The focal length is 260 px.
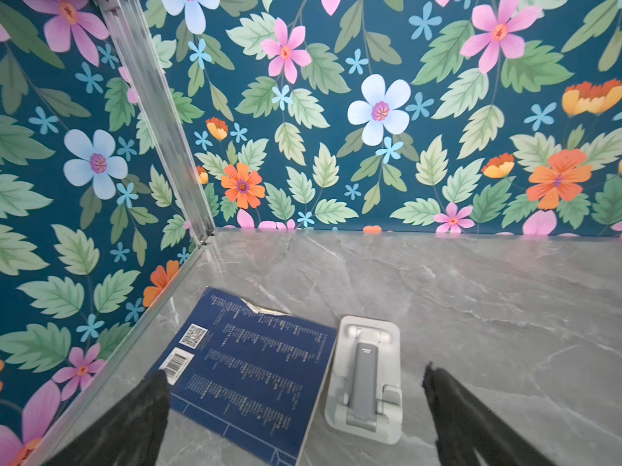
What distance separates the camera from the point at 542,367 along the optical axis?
258 mm

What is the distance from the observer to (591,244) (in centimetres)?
38.2

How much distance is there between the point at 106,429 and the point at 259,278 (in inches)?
13.11

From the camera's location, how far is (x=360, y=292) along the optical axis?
13.95 inches

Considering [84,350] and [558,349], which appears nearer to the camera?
[558,349]

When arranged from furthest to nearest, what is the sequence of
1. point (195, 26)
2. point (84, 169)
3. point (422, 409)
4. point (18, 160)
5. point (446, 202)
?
point (446, 202) → point (195, 26) → point (84, 169) → point (18, 160) → point (422, 409)

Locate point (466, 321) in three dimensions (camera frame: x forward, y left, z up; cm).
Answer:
(30.6, -17.8, -9.6)

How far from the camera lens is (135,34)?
14.67 inches

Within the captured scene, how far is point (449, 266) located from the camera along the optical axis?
0.38 m

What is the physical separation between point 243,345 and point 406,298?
0.684 ft

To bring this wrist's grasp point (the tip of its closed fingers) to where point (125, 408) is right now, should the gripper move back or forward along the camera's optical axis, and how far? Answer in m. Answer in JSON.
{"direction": "back", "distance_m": 0.022}

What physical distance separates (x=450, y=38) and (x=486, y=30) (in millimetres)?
38

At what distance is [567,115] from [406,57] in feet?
0.72

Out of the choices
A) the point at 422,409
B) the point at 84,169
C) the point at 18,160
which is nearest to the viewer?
the point at 422,409

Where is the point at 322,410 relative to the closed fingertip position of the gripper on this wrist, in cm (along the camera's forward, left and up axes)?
(15.1, -1.5, -10.5)

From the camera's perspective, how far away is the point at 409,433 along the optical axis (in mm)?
226

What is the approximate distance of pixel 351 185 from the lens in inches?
17.83

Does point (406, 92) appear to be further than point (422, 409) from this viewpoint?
Yes

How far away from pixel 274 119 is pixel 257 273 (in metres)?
0.23

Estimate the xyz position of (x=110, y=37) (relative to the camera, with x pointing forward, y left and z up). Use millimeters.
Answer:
(364, 286, 261)

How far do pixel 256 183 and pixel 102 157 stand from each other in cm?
23.0

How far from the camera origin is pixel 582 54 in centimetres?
31.8

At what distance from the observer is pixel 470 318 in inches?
12.12

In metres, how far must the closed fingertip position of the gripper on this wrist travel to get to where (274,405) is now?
0.18

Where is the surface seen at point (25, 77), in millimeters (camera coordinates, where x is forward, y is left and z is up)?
(274, 312, 159)

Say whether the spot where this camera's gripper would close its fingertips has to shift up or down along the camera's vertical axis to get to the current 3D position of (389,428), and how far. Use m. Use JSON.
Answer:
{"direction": "down", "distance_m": 0.097}

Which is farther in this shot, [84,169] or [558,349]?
[84,169]
